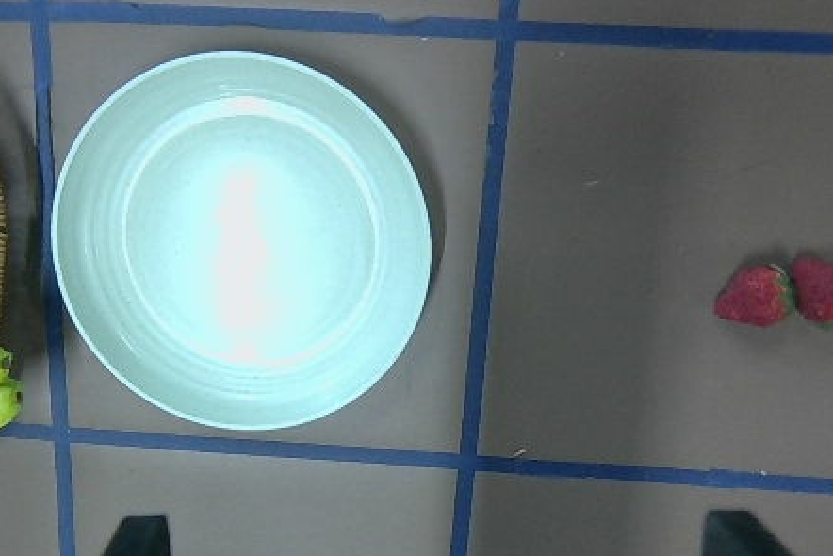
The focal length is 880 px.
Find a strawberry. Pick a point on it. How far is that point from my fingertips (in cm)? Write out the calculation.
Where the fingertips would meet: pixel (435, 530), depth ≈ 15.9 cm
Strawberry: pixel (756, 298), depth ≈ 44.6 cm
Ahead = object depth - fingertip depth = 44.6 - 15.9 = 28.7 cm
Right of the fingertips ≈ 18.3 cm
Down from the fingertips ≈ -4.7 cm
Straight-line distance = √(ahead² + right² + down²) = √(28.7² + 18.3² + (-4.7)²) = 34.4 cm
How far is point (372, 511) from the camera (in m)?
0.523
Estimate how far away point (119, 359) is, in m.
0.478
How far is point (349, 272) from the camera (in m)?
0.472
